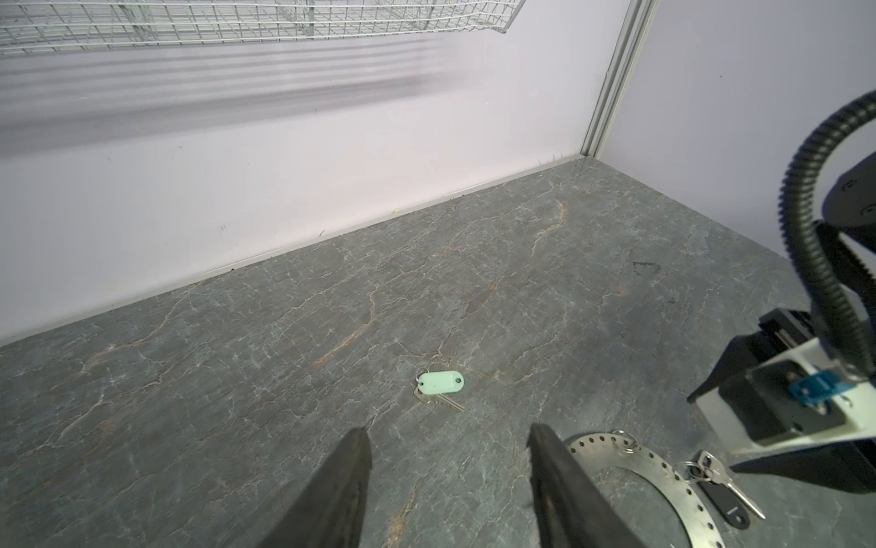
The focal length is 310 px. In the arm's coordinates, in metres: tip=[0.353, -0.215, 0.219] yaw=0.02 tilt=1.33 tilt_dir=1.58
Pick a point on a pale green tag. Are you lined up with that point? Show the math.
Pale green tag: pixel (441, 382)
Spot straight below the gripper: below the image
Offset right in the image ≈ 0.006 m
Offset up in the image ≈ 0.134 m
Image right, in the arm's axes = (cos(yaw), sin(yaw)) = (cos(0.02), sin(0.02)) = (1.000, 0.020)
Image up, in the arm's axes = (-sin(yaw), cos(yaw)) = (-0.020, 1.000)
Move = offset right * image right + offset up * image up = 0.006 * (1.000, 0.020) + 0.134 * (-0.020, 1.000) = (0.003, 0.134) m
New position = tip + move = (0.353, -0.215) + (0.003, 0.134) = (0.356, -0.081) m
Distance to move = sqrt(0.003^2 + 0.134^2) = 0.134 m
Lined up (within 0.02 m)? 0.134 >= 0.02, so no
